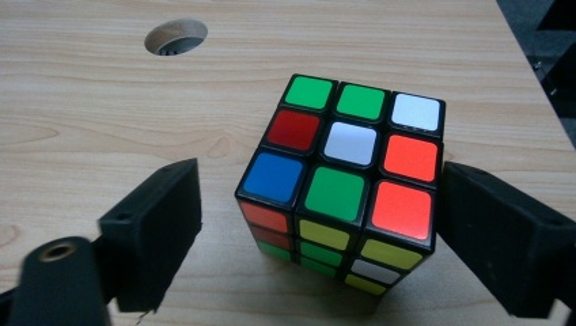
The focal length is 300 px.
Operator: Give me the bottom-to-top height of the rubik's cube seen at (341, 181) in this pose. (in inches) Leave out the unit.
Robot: 2.1
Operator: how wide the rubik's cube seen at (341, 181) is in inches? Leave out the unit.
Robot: 2.2
